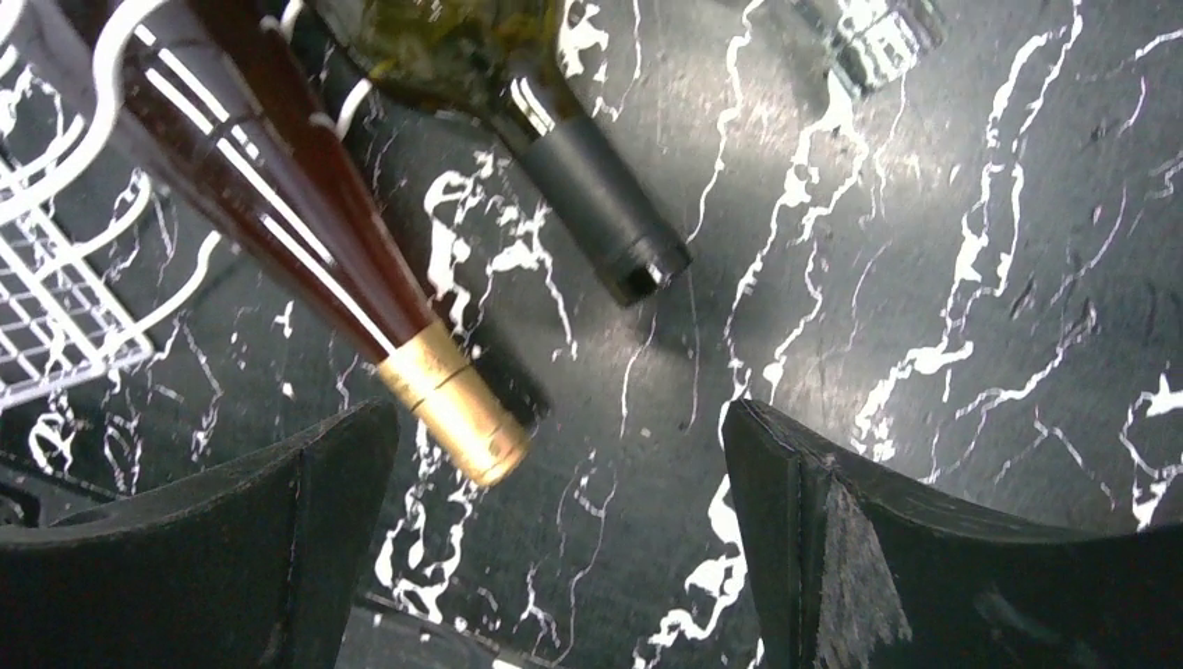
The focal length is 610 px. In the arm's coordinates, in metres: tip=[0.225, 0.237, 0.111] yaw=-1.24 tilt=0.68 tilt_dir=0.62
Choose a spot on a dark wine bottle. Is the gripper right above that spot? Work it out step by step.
Dark wine bottle: pixel (458, 55)
Where the gripper would land: (625, 329)
Error right in the image: about -0.040 m
Error up in the image: about 0.092 m
Image right, in the arm's axes = (cos(yaw), sin(yaw)) = (cos(-1.24), sin(-1.24)) = (0.325, -0.946)
Image up, in the arm's axes = (-sin(yaw), cos(yaw)) = (0.946, 0.325)
Move = error right * image right + error up * image up = -0.040 * (0.325, -0.946) + 0.092 * (0.946, 0.325) = (0.074, 0.068) m
Target = tip + move = (0.225, 0.237) + (0.074, 0.068) = (0.299, 0.305) m
Length of the move = sqrt(0.074^2 + 0.068^2) = 0.100 m
Lined up (within 0.02 m)? 0.100 >= 0.02, so no
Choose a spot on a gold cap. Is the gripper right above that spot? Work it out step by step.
Gold cap: pixel (428, 375)
Where the gripper would land: (625, 329)
Error right in the image: about -0.065 m
Error up in the image: about -0.010 m
Image right, in the arm's axes = (cos(yaw), sin(yaw)) = (cos(-1.24), sin(-1.24)) = (0.325, -0.946)
Image up, in the arm's axes = (-sin(yaw), cos(yaw)) = (0.946, 0.325)
Move = error right * image right + error up * image up = -0.065 * (0.325, -0.946) + (-0.010) * (0.946, 0.325) = (-0.031, 0.058) m
Target = tip + move = (0.225, 0.237) + (-0.031, 0.058) = (0.194, 0.295) m
Length of the move = sqrt((-0.031)^2 + 0.058^2) = 0.066 m
Lined up (within 0.02 m)? 0.066 >= 0.02, so no
